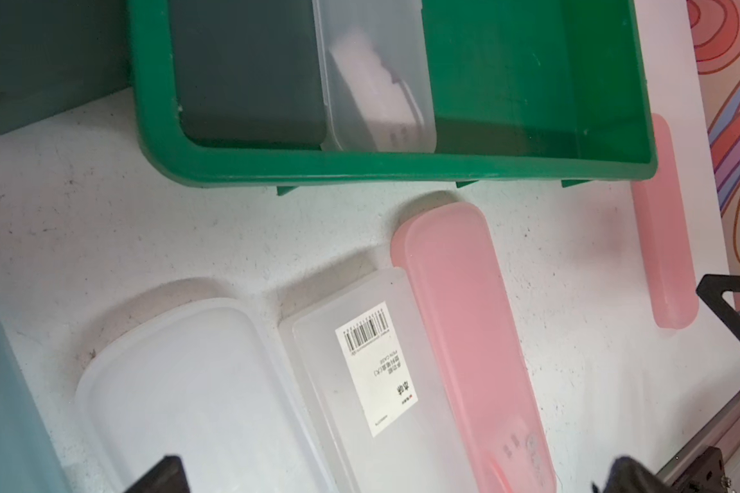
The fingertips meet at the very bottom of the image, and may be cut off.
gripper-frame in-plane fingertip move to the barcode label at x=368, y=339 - Left by 13 mm and down by 54 mm
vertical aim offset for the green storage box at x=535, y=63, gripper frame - Up by 46 mm
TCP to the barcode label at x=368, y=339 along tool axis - 111 mm
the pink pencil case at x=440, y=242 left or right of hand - Right
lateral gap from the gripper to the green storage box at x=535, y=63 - Right by 122 mm
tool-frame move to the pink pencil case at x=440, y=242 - Right by 30 mm, down by 36 mm and forward by 176 mm
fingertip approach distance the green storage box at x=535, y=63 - 329 mm
